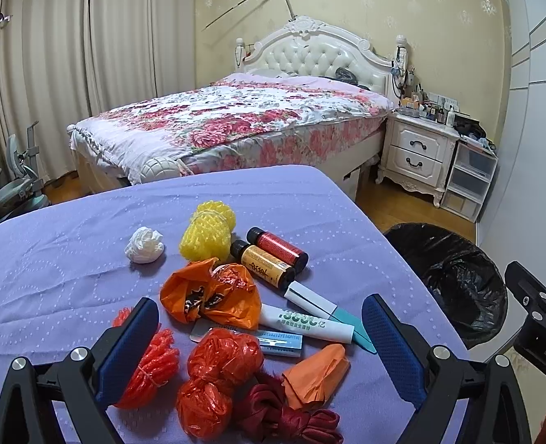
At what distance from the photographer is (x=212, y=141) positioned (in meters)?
0.64

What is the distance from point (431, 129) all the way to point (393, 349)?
177.6 centimetres

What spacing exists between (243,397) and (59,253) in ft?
1.04

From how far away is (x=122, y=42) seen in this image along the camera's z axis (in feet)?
6.03

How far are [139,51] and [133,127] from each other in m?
2.22

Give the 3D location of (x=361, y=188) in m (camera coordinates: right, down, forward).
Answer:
(0.643, -0.245, 1.749)

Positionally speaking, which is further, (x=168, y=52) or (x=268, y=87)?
(x=168, y=52)

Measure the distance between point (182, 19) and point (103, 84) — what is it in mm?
1270

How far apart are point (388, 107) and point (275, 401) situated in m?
1.73

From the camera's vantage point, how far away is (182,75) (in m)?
2.64

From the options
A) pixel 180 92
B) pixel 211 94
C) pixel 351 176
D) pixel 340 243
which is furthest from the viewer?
pixel 180 92

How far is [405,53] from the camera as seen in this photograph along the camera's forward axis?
1.47 m

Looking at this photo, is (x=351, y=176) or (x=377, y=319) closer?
(x=377, y=319)

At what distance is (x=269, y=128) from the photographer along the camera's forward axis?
78.5cm

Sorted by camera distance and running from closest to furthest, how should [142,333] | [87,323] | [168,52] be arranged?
[142,333] → [87,323] → [168,52]

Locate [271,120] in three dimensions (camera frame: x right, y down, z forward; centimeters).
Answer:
(-0.3, -34.7, 82.1)

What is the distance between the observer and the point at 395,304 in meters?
0.21

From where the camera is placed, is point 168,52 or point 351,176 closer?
point 351,176

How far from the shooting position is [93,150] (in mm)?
799

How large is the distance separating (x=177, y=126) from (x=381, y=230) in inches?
46.29

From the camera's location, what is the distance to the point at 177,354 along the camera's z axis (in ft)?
0.51

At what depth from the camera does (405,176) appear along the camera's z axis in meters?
1.65

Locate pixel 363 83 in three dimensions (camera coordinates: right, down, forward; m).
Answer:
(0.784, -1.178, 1.827)
